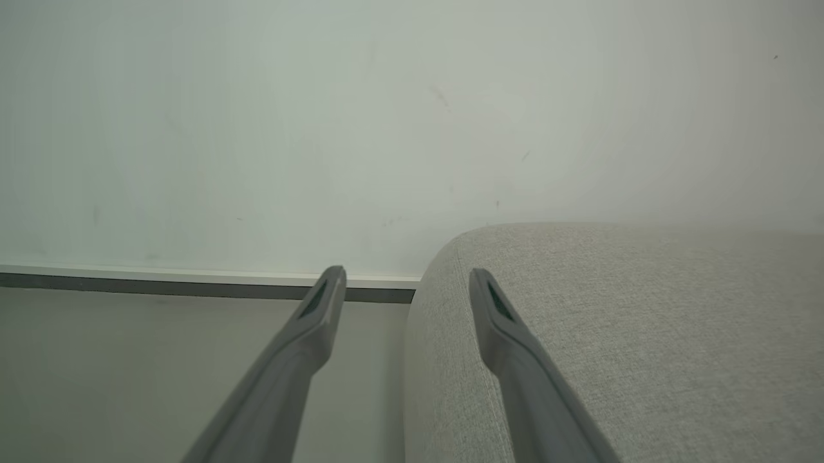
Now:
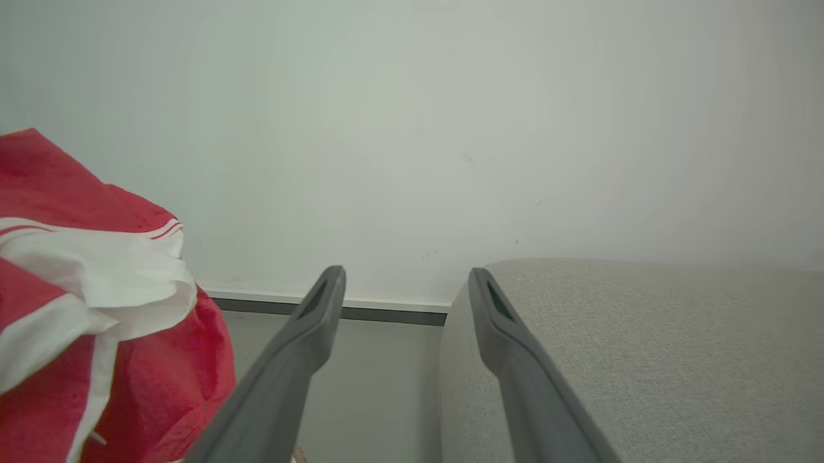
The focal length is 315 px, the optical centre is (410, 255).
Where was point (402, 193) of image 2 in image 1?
[352, 139]
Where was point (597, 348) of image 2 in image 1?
[647, 369]
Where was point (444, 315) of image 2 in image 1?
[412, 291]
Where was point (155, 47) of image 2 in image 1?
out of view
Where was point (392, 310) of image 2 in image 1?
[349, 288]
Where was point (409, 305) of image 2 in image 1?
[369, 282]
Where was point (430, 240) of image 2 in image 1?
[391, 202]
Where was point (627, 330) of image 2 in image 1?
[684, 335]
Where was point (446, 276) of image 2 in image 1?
[412, 246]
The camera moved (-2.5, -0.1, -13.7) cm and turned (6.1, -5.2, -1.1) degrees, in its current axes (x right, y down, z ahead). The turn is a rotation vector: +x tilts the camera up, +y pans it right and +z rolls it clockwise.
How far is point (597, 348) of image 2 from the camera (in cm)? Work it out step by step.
Match in image 1: (647, 369)
Lens distortion: small
Without the rotation = (647, 369) rotated by (-6.1, 5.2, 1.1) degrees = (706, 425)
Shift in x = 706 - 597 = 109 px
Pixels from centre = 706 - 410 = 296 px
Depth = (focal length * move right - pixels from centre * move ahead) / shift = (315 * (-2.5) - 296 * (-13.7)) / 109 = (-787.5 - (-4055.2)) / 109 = 3267.7 / 109 = 30.0 cm
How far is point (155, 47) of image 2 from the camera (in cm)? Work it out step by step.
Match in image 1: out of view, so can't triangulate
Depth by eye ≈ 56.8 cm
